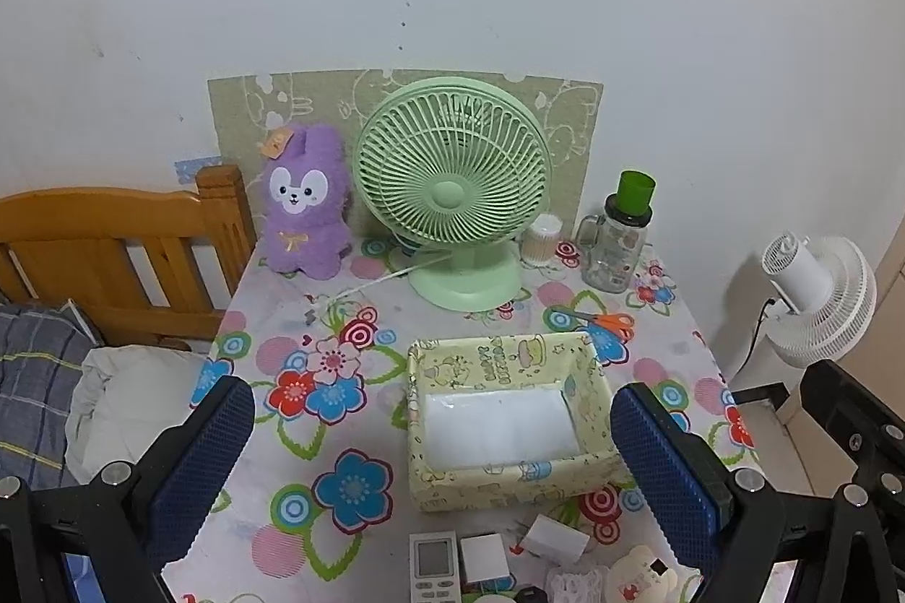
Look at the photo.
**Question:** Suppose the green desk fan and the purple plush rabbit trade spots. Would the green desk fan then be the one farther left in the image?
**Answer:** yes

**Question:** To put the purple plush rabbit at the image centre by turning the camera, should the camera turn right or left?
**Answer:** left

